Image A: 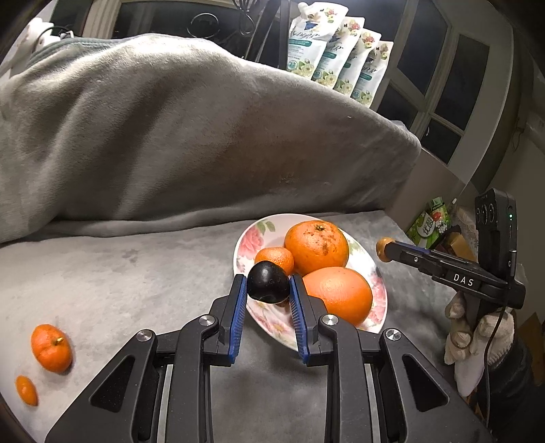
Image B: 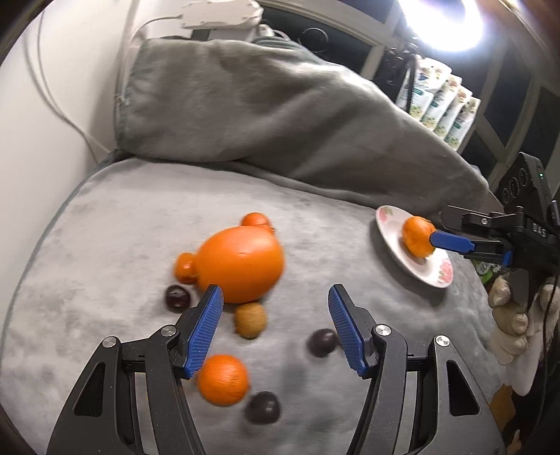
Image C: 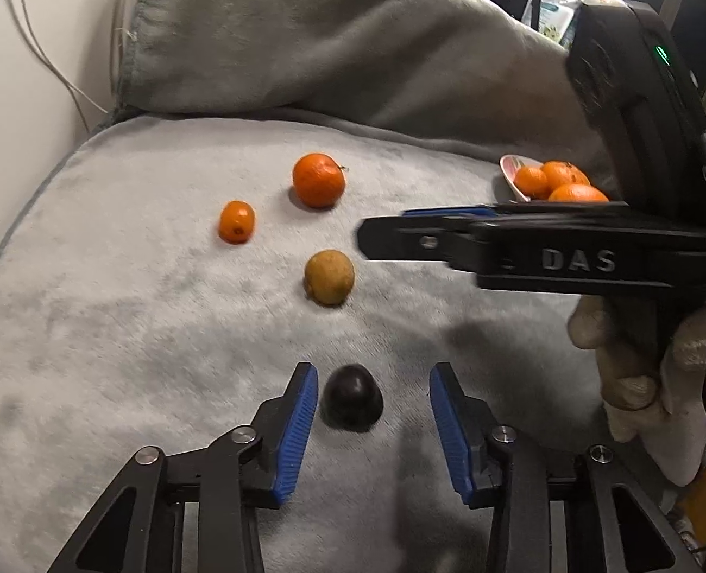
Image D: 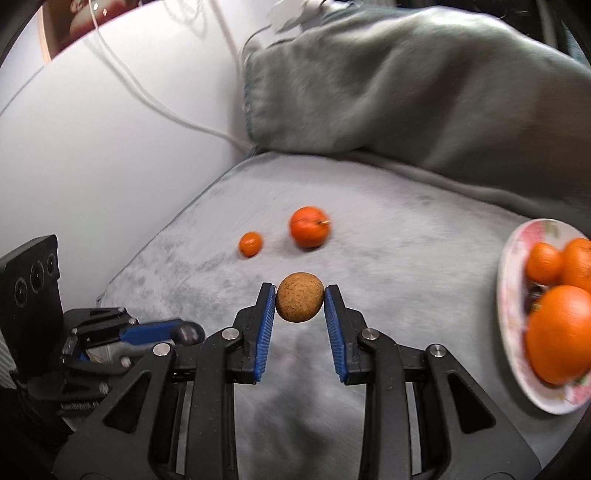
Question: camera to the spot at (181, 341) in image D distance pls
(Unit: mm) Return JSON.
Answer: {"result_mm": 132}

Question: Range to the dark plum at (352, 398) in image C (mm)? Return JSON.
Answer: {"result_mm": 128}

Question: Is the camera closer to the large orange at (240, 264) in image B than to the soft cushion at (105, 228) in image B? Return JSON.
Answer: {"result": true}

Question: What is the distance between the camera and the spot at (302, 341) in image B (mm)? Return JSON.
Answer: {"result_mm": 172}

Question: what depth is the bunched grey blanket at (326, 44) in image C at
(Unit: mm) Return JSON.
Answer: {"result_mm": 268}

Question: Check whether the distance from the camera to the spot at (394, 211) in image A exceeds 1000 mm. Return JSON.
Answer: {"result": false}

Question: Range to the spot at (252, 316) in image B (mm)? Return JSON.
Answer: {"result_mm": 160}

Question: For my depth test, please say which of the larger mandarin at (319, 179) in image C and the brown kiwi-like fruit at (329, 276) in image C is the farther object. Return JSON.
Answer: {"result": "larger mandarin"}

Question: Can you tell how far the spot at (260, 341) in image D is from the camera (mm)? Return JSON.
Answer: {"result_mm": 77}

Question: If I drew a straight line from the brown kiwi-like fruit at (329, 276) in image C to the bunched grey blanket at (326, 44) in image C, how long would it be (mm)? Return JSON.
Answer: {"result_mm": 253}

